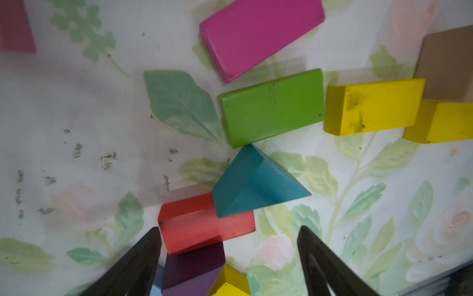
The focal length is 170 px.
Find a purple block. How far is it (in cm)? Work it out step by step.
Location: (192, 268)
Endpoints: (163, 269), (223, 269)
Size in pixels = 223 - 163 = 60 px
True size ≈ 3.7 cm
Distance = focal length * true size / size in pixels = 170 * 3.7 / 60 = 10.5 cm
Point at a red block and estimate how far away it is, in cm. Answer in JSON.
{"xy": [189, 228], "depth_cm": 10.3}
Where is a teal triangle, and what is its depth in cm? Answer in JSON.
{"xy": [256, 181], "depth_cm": 8.8}
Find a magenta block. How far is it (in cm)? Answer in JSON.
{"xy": [261, 36], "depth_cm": 8.6}
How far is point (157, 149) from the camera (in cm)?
10.3
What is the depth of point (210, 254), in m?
0.106
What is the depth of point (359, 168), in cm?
13.6
